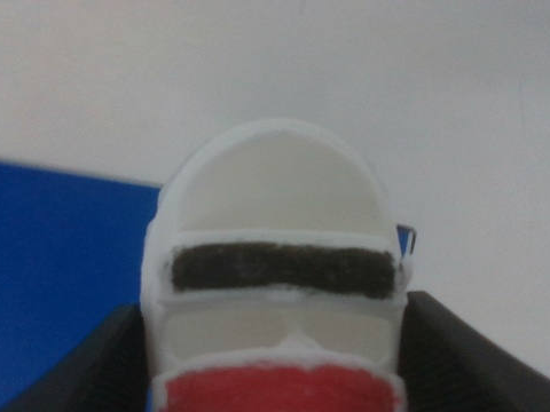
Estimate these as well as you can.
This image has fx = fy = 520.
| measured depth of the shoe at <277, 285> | 8.7 centimeters |
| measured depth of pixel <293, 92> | 22.2 centimeters |
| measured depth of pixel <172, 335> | 9.0 centimeters |
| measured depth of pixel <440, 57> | 23.8 centimeters |
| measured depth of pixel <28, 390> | 8.2 centimeters |
